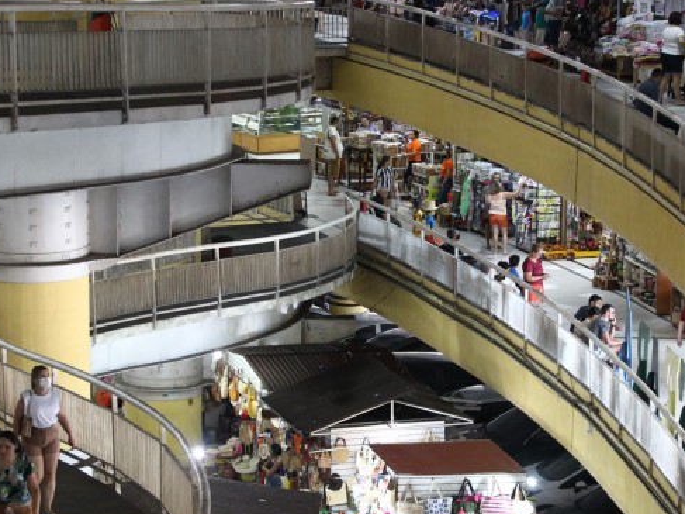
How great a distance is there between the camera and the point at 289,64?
2075 centimetres

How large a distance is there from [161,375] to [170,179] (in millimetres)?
10051

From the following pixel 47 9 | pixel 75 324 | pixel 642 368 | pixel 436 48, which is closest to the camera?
pixel 47 9

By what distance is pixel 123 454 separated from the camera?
15.0m

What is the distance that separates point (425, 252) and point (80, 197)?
9.82m

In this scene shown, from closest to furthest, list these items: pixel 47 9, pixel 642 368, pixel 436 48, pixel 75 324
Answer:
pixel 47 9 → pixel 75 324 → pixel 642 368 → pixel 436 48

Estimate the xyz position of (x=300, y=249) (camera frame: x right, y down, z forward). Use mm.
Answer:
(-632, -105, 28110)

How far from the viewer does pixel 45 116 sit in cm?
1699

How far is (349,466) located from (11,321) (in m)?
7.07

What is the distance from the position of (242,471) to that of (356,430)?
2.80 meters

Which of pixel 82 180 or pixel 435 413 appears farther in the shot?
pixel 435 413

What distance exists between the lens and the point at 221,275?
26794 mm

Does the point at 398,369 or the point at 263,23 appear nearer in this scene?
the point at 263,23

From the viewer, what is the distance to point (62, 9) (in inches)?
640

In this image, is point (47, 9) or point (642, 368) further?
point (642, 368)

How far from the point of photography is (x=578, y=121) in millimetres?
25029

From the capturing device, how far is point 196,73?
61.7 feet

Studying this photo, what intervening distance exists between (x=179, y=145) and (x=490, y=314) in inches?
320

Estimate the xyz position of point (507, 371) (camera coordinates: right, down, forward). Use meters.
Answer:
(2.32, 1.61, 26.37)

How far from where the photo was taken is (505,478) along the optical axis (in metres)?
23.3

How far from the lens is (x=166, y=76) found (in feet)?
60.6

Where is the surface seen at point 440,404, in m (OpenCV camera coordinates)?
(1.36, 2.04, 25.78)

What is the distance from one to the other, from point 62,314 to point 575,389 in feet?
23.3
